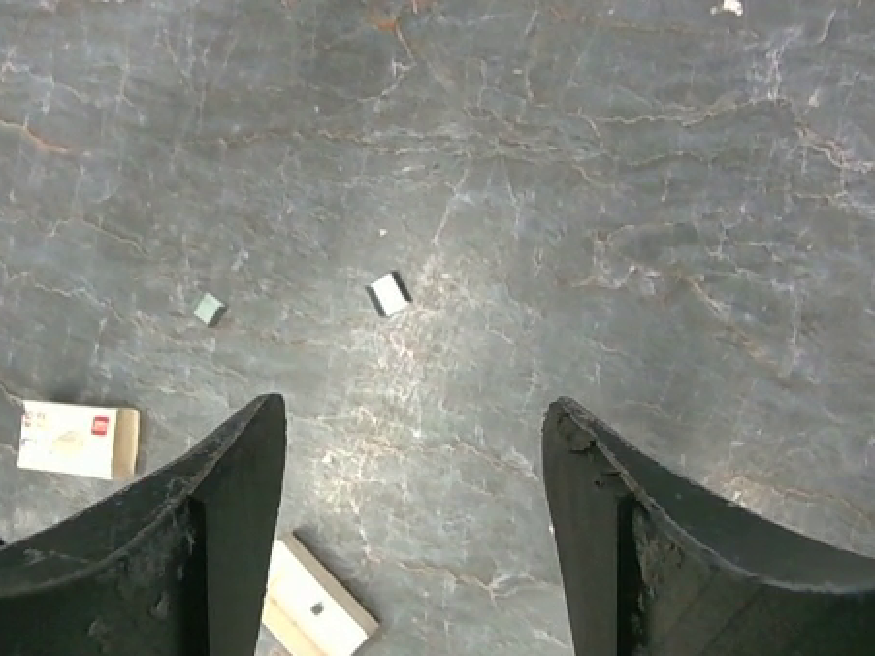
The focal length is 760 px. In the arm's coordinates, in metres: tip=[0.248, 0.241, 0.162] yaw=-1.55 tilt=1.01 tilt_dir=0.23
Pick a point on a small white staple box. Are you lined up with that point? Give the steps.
Small white staple box: pixel (64, 437)
Spot straight below the gripper: (536, 403)
Offset right in the image ≈ -0.208 m
Offset up in the image ≈ -0.015 m
Image right, in the arm's axes = (cos(yaw), sin(yaw)) = (cos(-1.55), sin(-1.55)) = (0.021, -1.000)
Image up, in the arm's axes = (-sin(yaw), cos(yaw)) = (1.000, 0.021)
Move = offset right × image right + offset up × image up = -0.208 × (0.021, -1.000) + (-0.015) × (1.000, 0.021) = (-0.019, 0.208) m
Goal = tip + move = (0.248, 0.241) + (-0.019, 0.208) = (0.229, 0.449) m
Length of the move = √((-0.019)² + 0.208²) = 0.209 m
Lined up (within 0.02 m)? 0.209 ≥ 0.02, so no
